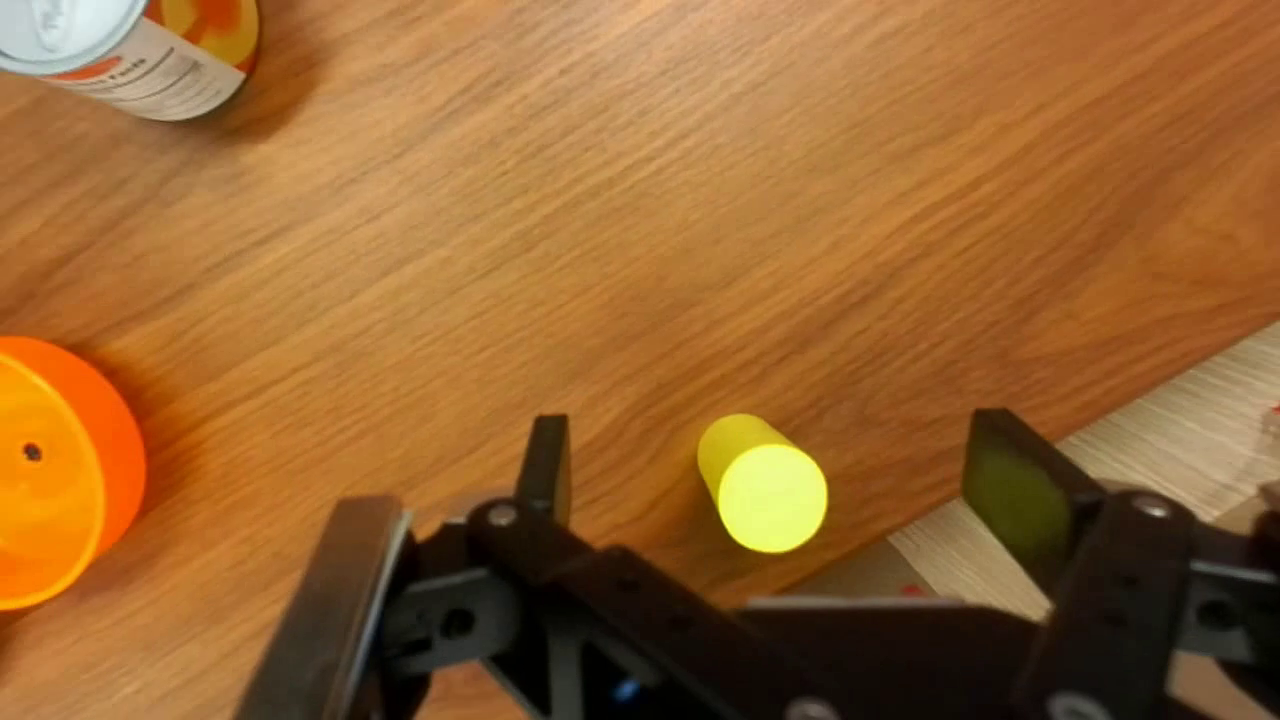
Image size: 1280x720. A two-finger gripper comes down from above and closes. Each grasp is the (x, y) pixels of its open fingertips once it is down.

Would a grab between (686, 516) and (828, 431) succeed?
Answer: Yes

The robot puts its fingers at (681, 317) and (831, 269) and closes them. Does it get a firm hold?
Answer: No

